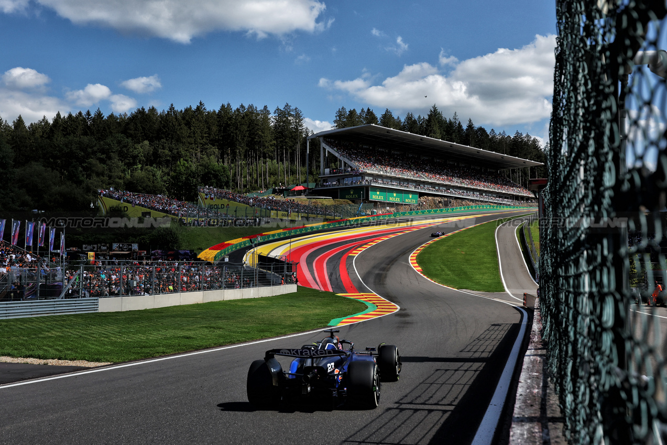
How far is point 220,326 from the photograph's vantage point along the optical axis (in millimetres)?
15734

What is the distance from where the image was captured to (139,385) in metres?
7.39

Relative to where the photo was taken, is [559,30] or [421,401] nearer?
[559,30]

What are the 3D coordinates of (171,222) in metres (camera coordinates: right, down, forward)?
(-15.77, -0.03, 46.44)

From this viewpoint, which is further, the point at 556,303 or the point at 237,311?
the point at 237,311

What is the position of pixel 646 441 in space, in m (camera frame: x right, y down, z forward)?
(0.92, 0.65, 1.41)

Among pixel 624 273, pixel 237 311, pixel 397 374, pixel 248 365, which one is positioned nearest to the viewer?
pixel 624 273

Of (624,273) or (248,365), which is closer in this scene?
(624,273)

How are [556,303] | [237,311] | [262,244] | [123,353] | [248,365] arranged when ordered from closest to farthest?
[556,303] < [248,365] < [123,353] < [237,311] < [262,244]

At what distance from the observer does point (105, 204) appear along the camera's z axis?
54.9 m

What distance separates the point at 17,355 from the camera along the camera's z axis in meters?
10.5

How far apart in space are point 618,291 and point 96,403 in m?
6.59

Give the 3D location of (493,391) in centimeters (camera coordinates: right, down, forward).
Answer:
(231, 244, 689)

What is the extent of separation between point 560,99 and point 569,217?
1.36m

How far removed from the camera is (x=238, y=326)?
15.8m

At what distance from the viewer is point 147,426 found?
17.6ft

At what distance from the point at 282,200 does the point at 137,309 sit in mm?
49894

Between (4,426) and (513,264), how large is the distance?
39497 millimetres

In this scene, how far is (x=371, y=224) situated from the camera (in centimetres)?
6028

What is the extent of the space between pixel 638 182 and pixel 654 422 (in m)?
0.67

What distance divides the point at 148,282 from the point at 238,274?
247 inches

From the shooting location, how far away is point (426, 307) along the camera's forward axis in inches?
858

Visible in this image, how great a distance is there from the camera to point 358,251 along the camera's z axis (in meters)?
46.0
